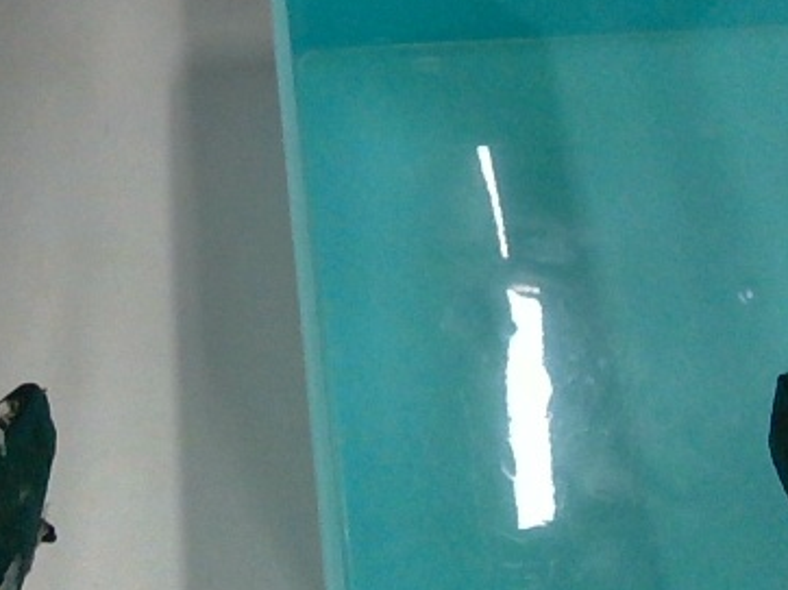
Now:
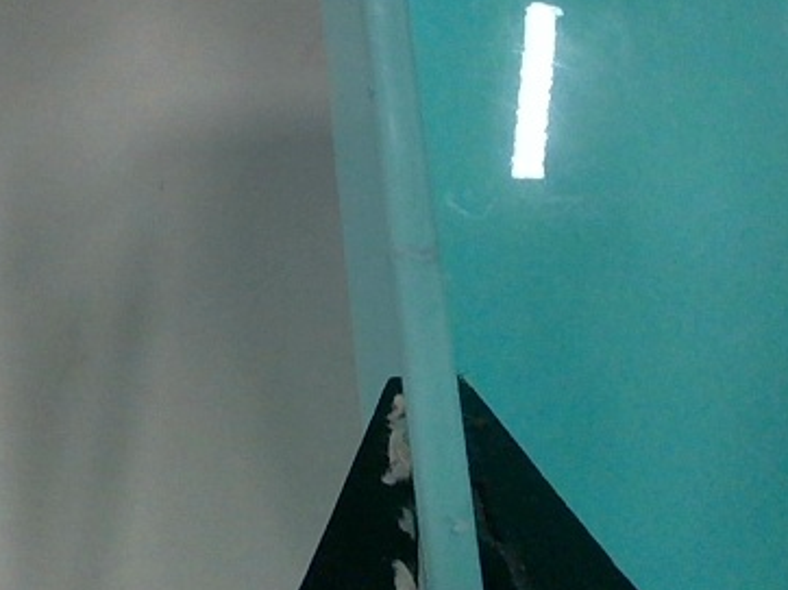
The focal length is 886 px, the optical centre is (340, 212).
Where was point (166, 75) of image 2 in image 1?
[105, 30]
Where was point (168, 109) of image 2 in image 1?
[110, 61]
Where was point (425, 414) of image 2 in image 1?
moved
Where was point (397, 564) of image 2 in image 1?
on the gripper
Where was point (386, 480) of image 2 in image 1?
on the gripper
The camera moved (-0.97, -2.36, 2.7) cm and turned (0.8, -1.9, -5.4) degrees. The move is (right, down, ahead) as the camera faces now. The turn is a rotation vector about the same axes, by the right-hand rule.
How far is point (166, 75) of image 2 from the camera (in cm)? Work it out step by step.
Match in image 1: (105, 30)
Lens distortion: small
Without the rotation = (105, 30) rotated by (-0.8, 1.9, 5.4) degrees = (154, 25)
Shift in y = 25 - 75 = -50 px
Pixels from centre = 25 - 212 = -187 px
Depth = (focal length * move down - pixels from centre * move ahead) / shift = (886 * (-2.36) - (-187) * 2.7) / (-50) = (-2090.96 - (-504.9)) / (-50) = -1586.06 / (-50) = 31.7 cm
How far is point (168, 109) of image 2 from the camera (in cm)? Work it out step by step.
Match in image 1: (110, 61)
Lens distortion: small
Without the rotation = (110, 61) rotated by (-0.8, 1.9, 5.4) degrees = (156, 55)
Shift in y = 55 - 109 = -54 px
Pixels from centre = 55 - 212 = -157 px
Depth = (focal length * move down - pixels from centre * move ahead) / shift = (886 * (-2.36) - (-157) * 2.7) / (-54) = (-2090.96 - (-423.9)) / (-54) = -1667.06 / (-54) = 30.9 cm
